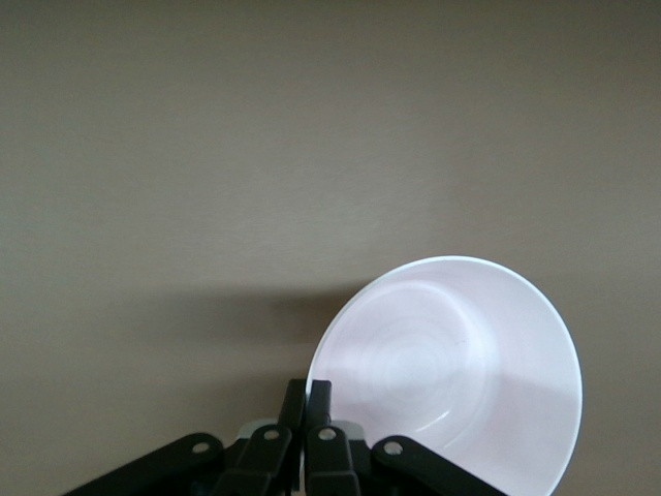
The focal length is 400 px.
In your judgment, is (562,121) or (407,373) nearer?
(407,373)

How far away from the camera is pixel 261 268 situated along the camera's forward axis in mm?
246

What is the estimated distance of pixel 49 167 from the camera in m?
0.242

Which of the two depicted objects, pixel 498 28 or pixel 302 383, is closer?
pixel 302 383

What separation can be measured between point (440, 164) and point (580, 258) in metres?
0.109

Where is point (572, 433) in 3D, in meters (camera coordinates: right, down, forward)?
(0.094, 0.071, 0.157)

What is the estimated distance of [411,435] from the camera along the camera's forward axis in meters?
0.203

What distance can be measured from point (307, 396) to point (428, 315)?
0.279ft

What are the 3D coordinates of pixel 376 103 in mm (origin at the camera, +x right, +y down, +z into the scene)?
(27, -93, 250)

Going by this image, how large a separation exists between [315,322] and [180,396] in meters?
0.094

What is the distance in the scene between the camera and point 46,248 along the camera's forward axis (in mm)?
242

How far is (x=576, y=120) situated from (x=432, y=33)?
0.108m

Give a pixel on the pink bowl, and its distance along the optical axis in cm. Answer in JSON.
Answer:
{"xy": [455, 373], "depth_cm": 20.6}

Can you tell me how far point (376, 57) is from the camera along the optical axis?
9.86 inches

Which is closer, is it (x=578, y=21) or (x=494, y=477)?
(x=494, y=477)

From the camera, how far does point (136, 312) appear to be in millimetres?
243

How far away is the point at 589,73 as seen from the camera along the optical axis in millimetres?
255

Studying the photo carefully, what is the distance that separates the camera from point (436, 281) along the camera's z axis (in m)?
0.189
